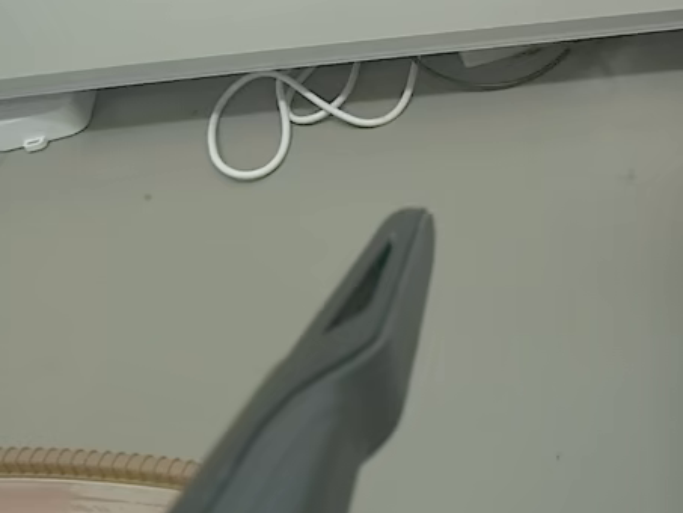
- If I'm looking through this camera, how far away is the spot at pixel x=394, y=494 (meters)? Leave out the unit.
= 0.473
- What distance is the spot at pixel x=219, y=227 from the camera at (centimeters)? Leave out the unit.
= 68.3
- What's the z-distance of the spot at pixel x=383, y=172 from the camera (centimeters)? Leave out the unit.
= 66.9
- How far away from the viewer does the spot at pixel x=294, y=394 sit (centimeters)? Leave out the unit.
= 8.2
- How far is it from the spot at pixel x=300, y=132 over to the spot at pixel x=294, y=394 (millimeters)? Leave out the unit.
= 670
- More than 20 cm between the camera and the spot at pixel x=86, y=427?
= Yes
